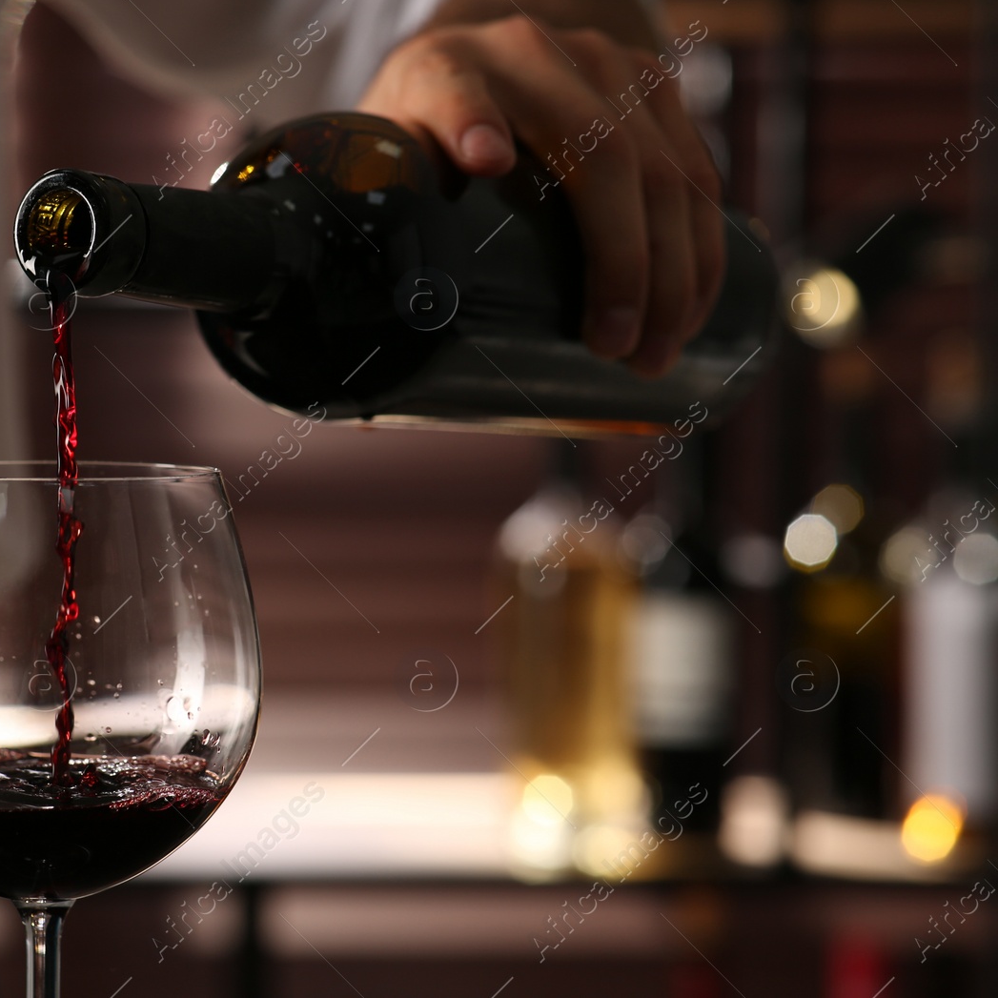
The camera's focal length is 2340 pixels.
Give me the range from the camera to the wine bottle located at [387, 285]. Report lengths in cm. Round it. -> 74 centimetres
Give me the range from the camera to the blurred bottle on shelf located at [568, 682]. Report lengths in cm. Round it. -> 129 centimetres
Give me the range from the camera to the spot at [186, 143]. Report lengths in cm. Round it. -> 164 centimetres
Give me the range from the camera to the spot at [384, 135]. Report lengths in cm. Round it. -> 74 centimetres
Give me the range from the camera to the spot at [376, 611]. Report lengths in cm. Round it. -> 165 centimetres
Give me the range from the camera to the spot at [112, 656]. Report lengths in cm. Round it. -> 63 centimetres
